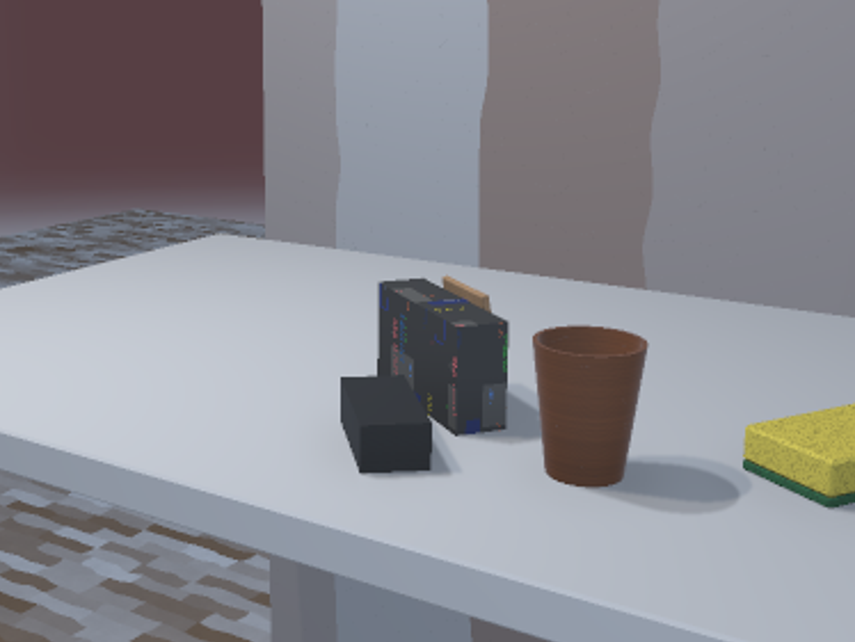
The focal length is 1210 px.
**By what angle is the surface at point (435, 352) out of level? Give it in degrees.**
90

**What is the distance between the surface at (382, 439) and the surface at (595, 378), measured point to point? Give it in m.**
0.132

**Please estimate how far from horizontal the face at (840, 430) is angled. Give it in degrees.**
0

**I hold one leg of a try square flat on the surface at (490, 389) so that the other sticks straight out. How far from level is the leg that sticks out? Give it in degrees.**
0

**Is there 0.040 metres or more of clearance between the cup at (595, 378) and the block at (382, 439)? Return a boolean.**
true

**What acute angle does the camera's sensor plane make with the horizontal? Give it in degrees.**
75

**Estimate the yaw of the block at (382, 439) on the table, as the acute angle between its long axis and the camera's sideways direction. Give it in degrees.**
79

